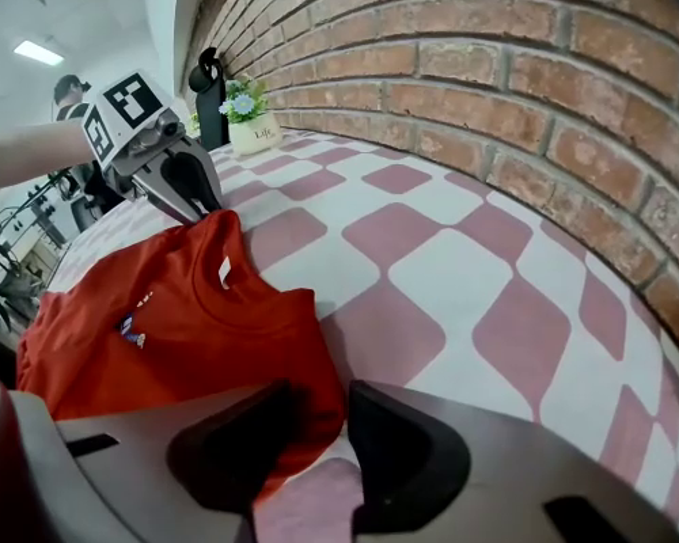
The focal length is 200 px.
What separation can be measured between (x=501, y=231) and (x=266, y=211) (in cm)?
25.9

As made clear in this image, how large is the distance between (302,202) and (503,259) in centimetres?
21.6

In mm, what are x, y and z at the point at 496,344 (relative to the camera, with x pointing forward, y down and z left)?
(111, 45, -102)

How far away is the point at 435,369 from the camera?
107 mm

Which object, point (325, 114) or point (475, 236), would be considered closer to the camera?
point (475, 236)

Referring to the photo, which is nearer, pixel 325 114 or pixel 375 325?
pixel 375 325

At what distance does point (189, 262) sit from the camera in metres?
0.154

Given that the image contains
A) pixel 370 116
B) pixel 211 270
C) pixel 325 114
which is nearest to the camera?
pixel 211 270

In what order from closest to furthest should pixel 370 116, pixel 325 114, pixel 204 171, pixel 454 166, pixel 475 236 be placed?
pixel 475 236
pixel 204 171
pixel 454 166
pixel 370 116
pixel 325 114

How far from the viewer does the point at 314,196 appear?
24.4 cm

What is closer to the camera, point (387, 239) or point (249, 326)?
point (249, 326)

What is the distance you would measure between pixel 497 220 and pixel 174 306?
31.5 cm

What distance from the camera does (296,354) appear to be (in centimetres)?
10.9

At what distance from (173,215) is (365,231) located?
8.63 inches

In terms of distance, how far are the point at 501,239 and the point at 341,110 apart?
38.5cm

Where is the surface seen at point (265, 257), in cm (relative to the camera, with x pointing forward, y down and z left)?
(18.0, -1.3, 6.8)

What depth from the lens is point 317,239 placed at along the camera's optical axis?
0.189m

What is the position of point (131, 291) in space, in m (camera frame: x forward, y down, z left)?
(0.149, 0.018, 0.212)

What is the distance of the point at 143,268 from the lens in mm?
164

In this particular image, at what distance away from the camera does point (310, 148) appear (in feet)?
1.251

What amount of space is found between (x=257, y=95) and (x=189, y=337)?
51.4 centimetres

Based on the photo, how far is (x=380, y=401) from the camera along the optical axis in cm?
7.0

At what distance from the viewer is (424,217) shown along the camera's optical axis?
0.197 metres
